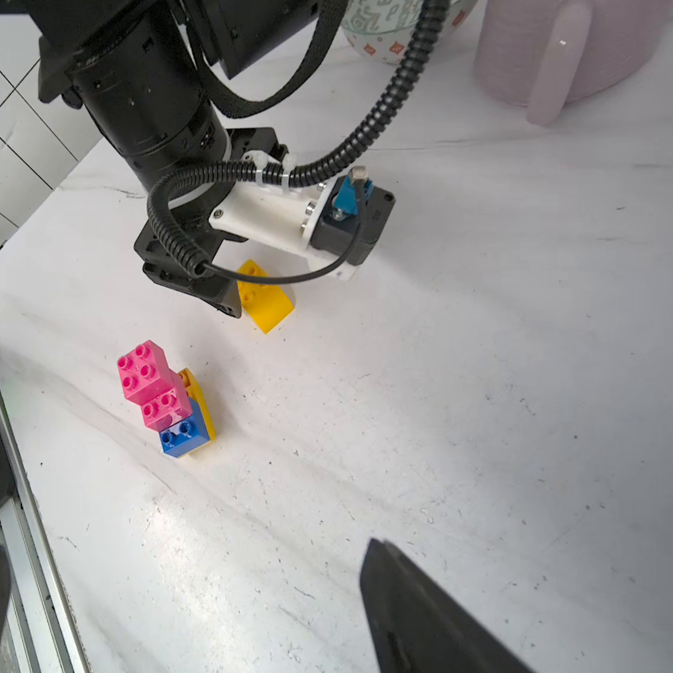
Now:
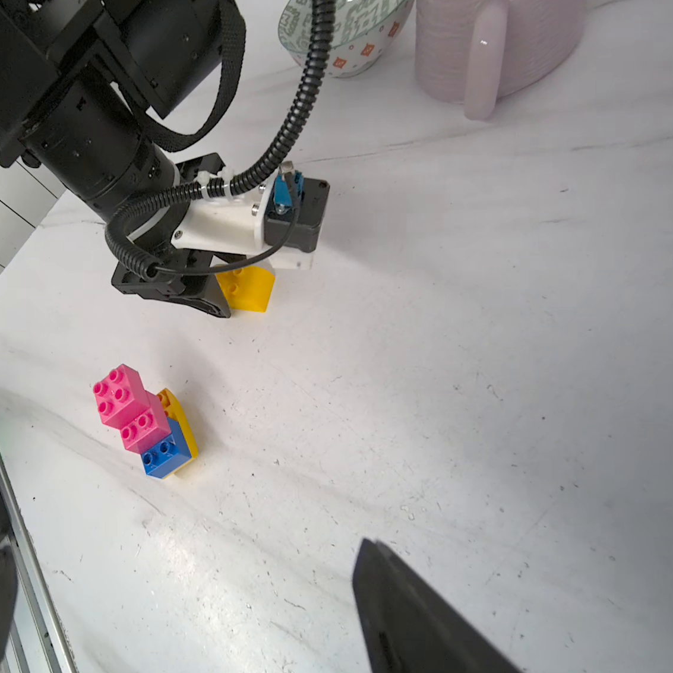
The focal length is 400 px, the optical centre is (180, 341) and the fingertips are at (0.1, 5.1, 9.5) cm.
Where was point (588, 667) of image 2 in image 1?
out of view
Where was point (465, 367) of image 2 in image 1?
[500, 378]
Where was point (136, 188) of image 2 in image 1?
[185, 155]
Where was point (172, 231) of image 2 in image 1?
[212, 208]
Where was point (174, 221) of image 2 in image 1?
[216, 198]
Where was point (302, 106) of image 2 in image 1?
[391, 103]
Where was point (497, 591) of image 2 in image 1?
[512, 600]
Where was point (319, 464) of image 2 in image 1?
[339, 459]
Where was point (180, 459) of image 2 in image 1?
[199, 441]
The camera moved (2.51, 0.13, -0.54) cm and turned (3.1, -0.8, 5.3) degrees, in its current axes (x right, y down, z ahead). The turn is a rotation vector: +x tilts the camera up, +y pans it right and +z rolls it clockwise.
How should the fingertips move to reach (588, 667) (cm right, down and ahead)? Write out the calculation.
Same point in image 1: out of view, so can't triangulate
Depth ≈ 18.3 cm
Right of the camera ≈ 18.7 cm
Down from the camera ≈ 13.9 cm
From the fingertips = (right, down, depth) - fingertips = (18.7, 13.9, 18.3) - (0.1, 5.1, 9.5) = (18.6, 8.8, 8.8) cm
Between the fingers? no
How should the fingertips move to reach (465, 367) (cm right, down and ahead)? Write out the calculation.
Same point in image 1: (500, 378)
Lens distortion: small
Without the rotation = (500, 378) rotated by (-3.1, 0.8, -5.3) degrees = (514, 370)
Disparity in x = 514 - 465 = 49 px
Pixels from centre = 514 - 180 = 334 px
Depth = (focal length · move right - pixels from centre · move ahead) / disparity = (400 · 2.51 - 334 · (-0.54)) / 49 = (1004 - (-180.36)) / 49 = 1184.36 / 49 = 24.2 cm
Right of the camera = (x - centre x) · depth / focal length = (465 - 180) · 24.2 / 400 = 17.2 cm
Down from the camera = (y - centre y) · depth / focal length = (367 - 341) · 24.2 / 400 = 1.6 cm
From the fingertips = (right, down, depth) - fingertips = (17.2, 1.6, 24.2) - (0.1, 5.1, 9.5) = (17.1, -3.5, 14.7) cm
Between the fingers? no
